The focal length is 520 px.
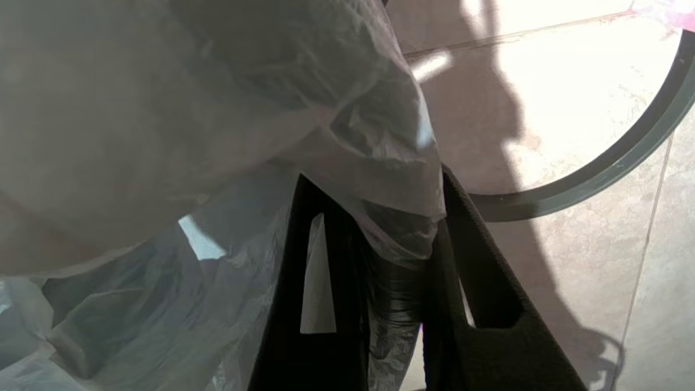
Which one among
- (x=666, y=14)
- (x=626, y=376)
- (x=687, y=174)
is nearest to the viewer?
(x=666, y=14)

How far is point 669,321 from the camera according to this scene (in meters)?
0.53

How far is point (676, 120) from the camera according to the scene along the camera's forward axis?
386mm

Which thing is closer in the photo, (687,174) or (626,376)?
(687,174)

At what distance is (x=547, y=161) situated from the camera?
0.39 m

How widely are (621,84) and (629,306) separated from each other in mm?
252

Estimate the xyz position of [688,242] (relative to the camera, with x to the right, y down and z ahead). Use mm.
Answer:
(304, 42, 467)

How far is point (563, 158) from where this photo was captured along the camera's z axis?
1.285ft

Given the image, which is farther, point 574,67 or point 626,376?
point 626,376

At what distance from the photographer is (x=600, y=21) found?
0.33 meters

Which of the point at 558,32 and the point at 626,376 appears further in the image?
the point at 626,376

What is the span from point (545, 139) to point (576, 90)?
0.04 meters

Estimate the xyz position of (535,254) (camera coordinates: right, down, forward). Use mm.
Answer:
(162, 50, 452)

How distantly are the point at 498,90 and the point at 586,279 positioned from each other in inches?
8.94

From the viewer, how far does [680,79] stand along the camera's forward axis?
0.36 meters

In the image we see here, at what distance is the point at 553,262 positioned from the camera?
0.46 metres

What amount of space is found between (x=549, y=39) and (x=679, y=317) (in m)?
0.36

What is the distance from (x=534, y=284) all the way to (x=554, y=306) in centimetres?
4.0

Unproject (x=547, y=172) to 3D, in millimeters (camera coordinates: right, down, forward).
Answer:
(151, -18, 397)

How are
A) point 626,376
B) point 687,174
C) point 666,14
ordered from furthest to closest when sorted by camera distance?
point 626,376, point 687,174, point 666,14

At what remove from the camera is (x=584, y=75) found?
13.87 inches

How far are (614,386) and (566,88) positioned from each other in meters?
0.39

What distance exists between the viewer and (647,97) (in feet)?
1.21
